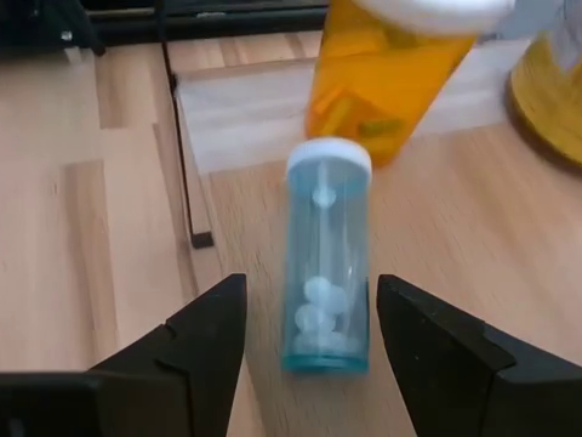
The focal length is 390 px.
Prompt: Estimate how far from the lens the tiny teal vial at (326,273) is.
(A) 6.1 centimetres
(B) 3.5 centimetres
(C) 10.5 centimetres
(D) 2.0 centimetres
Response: C

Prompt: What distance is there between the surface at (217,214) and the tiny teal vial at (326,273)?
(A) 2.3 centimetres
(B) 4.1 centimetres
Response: B

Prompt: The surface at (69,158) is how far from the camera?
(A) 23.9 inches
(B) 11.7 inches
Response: B

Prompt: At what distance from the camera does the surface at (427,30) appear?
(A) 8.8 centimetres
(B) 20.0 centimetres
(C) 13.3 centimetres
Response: A

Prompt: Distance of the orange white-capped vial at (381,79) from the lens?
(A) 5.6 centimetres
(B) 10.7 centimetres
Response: B

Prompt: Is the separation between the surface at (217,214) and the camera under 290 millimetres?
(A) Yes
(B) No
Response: A

